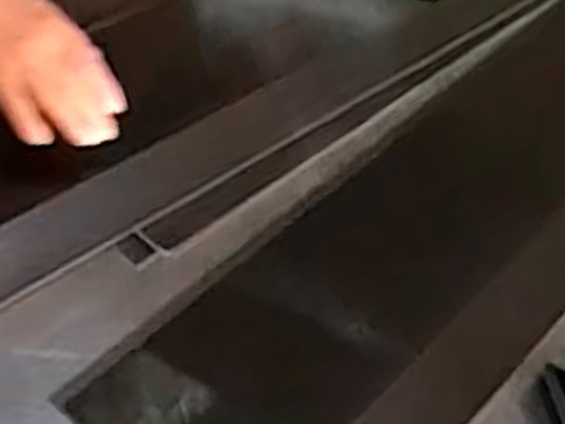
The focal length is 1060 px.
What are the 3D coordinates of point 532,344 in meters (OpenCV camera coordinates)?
(0.182, 0.098, 0.803)

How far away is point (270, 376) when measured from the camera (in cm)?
74.0

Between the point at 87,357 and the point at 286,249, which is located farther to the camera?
the point at 286,249

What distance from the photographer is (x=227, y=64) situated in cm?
95.6

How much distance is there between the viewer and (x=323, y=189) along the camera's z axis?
874 millimetres

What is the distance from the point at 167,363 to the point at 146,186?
0.495 ft

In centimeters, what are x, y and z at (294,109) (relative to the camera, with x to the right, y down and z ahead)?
(0.9, -8.6, 90.4)

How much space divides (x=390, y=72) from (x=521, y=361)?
31.2 cm

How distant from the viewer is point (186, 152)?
839mm

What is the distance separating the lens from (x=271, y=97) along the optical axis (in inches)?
35.35

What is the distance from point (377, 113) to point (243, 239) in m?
0.201

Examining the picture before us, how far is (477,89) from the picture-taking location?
0.989 meters

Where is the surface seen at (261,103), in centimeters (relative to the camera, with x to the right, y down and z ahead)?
(-1.9, -9.0, 89.2)

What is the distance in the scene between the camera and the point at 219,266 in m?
0.793

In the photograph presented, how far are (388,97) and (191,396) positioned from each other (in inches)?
14.21

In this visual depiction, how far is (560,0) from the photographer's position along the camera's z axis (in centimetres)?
111.7

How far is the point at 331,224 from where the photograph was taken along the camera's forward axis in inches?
33.46

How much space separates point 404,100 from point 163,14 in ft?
0.745

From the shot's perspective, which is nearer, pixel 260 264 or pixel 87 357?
pixel 87 357

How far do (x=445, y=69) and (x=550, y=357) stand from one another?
313mm
